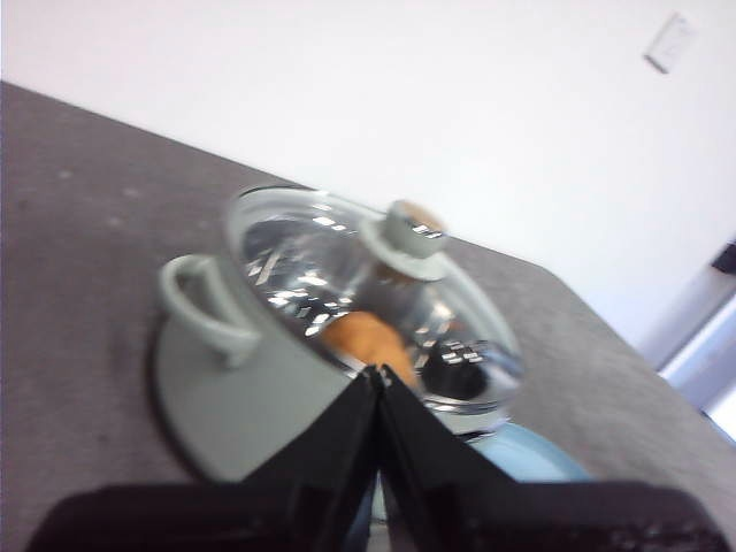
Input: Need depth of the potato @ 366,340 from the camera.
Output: Approx. 14.3 in
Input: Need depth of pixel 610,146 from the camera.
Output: Approx. 44.4 in
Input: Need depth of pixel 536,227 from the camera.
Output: Approx. 46.9 in
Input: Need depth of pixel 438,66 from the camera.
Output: Approx. 33.7 in
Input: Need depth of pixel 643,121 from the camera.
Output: Approx. 44.1 in
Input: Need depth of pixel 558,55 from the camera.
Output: Approx. 36.9 in
